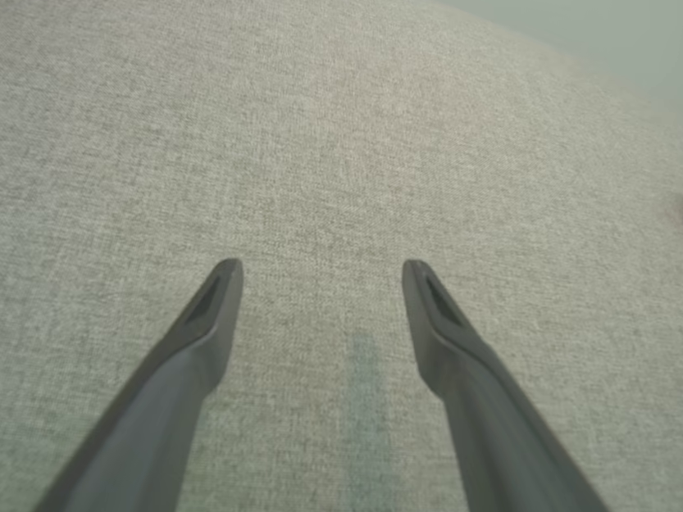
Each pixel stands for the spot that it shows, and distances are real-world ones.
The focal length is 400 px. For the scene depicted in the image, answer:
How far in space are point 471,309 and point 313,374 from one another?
0.200 ft

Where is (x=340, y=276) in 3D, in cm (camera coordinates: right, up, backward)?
(0.0, -0.7, -12.9)

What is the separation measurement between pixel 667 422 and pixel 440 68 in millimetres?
195

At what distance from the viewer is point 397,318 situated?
12.9cm

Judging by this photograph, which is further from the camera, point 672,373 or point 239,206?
point 672,373

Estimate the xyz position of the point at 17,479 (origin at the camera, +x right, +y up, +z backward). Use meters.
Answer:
(-0.069, -0.048, -0.078)

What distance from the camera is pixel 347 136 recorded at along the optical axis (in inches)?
6.56

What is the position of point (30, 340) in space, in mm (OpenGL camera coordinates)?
(-75, -21, -90)

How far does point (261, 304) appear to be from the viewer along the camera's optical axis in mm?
115

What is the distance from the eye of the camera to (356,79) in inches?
7.62

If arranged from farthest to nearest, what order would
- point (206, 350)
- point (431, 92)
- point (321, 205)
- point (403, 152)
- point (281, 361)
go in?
point (431, 92)
point (403, 152)
point (321, 205)
point (281, 361)
point (206, 350)

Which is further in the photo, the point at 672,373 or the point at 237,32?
the point at 237,32

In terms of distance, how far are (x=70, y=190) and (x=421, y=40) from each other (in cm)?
21.7

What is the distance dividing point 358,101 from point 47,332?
0.151m

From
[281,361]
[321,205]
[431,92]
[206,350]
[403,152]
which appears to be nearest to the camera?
[206,350]

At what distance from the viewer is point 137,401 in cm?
6.4

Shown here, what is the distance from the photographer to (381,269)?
0.448 ft

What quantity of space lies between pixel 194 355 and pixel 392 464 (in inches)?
2.53

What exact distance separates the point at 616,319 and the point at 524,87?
161 millimetres

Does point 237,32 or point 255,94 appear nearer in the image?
point 255,94

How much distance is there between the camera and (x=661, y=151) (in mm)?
274

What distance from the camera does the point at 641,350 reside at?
159 millimetres

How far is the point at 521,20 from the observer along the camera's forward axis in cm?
69.5
